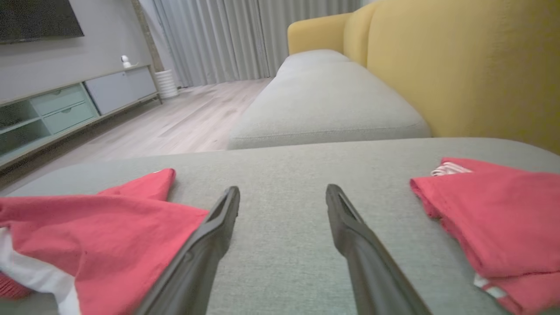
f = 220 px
Between the spot at pixel (152, 229) and the spot at pixel (160, 103), what's closest to the camera? -> The spot at pixel (152, 229) is closer to the camera.
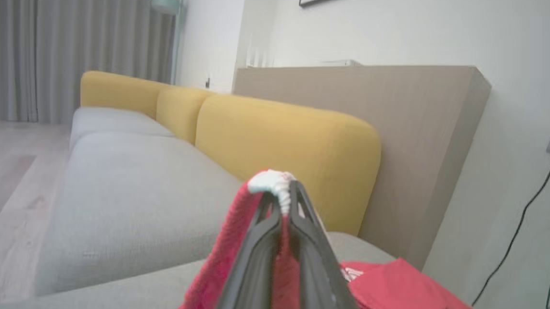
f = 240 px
Between the spot at pixel (470, 9) and the spot at pixel (533, 132), what's closest to the camera? -> The spot at pixel (533, 132) is closer to the camera.
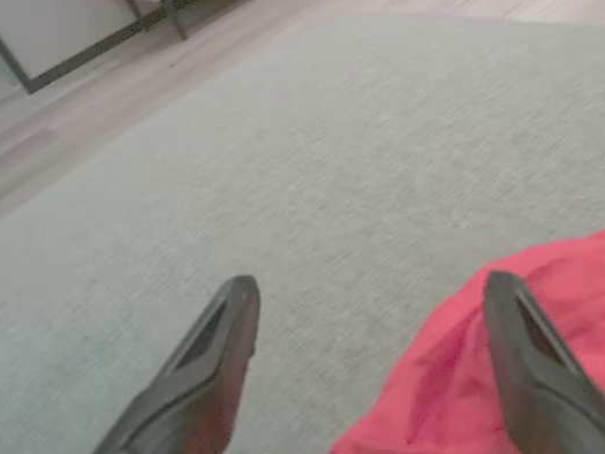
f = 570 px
Between the spot at pixel (136, 179) and the spot at pixel (259, 36), what's closest to the camera? -> The spot at pixel (136, 179) is closer to the camera.
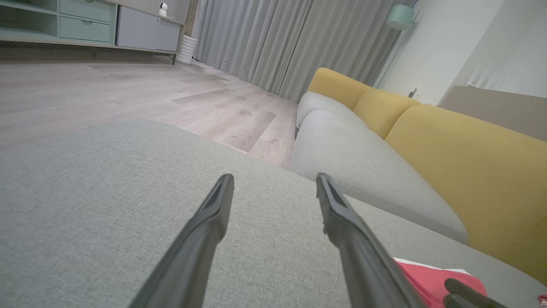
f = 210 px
Between the garment at (431, 280) and the yellow-backed sofa at (448, 146), what's closest to the camera? -> The garment is closer to the camera.
